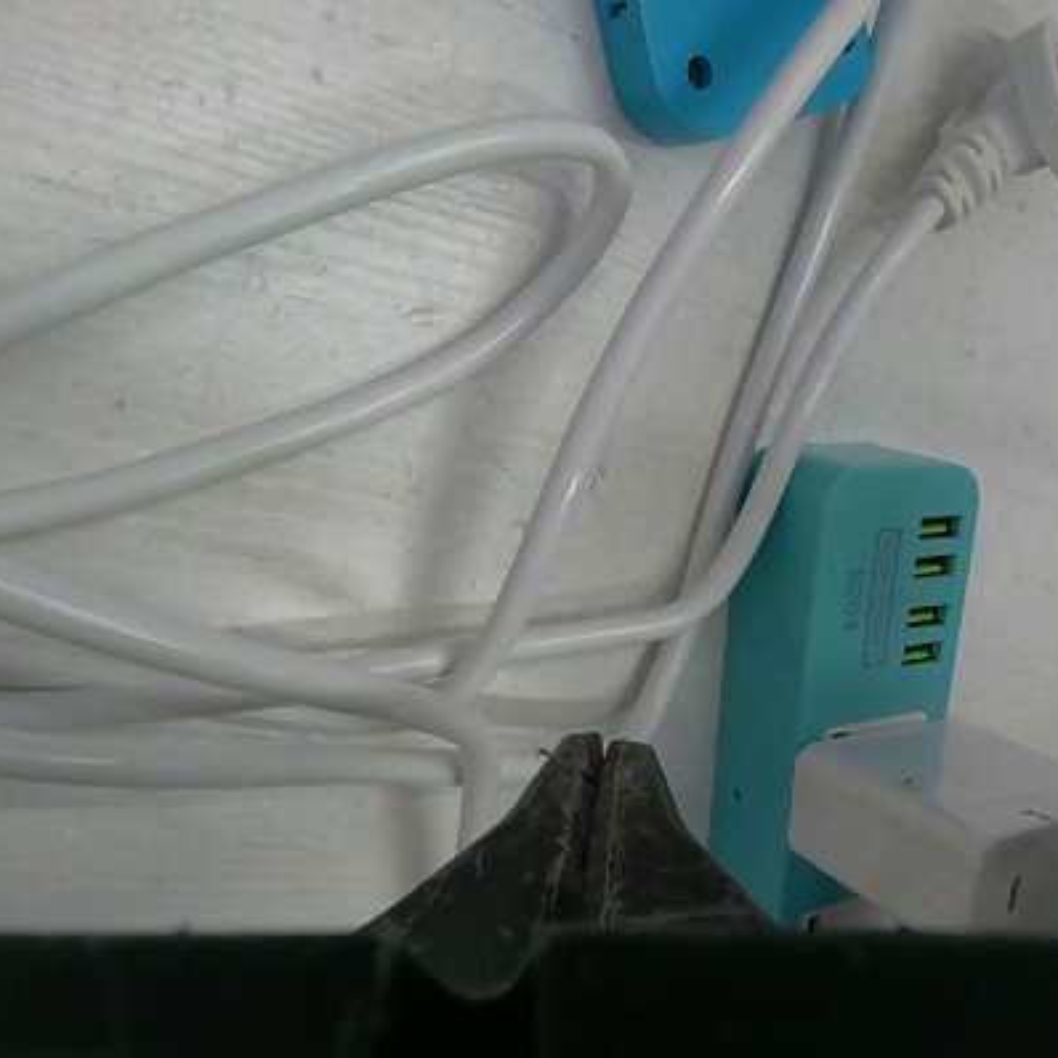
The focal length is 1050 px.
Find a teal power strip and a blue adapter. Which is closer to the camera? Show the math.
Teal power strip: at (846, 604), depth ~ 23.7 cm
Blue adapter: at (695, 65), depth ~ 20.1 cm
Compare the depths: 20.1 < 23.7
Closer to the camera: blue adapter
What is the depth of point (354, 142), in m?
0.184
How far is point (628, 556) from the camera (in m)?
0.239
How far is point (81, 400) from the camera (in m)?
0.175
